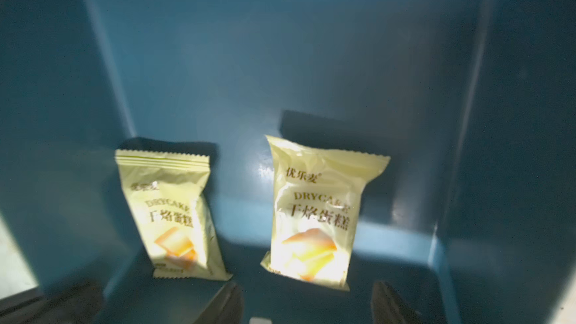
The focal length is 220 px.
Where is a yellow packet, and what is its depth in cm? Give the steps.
Location: (320, 179)
Edge pixels: (305, 281), (327, 150)
Size in pixels = sqrt((327 - 305)**2 + (281 - 150)**2) = 133 px
Physical size ~ 6.8 cm
Distance = focal length * physical size / size in pixels = 220 * 6.8 / 133 = 11.2 cm
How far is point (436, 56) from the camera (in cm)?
9.7
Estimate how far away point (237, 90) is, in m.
0.115
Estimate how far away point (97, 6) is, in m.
0.110
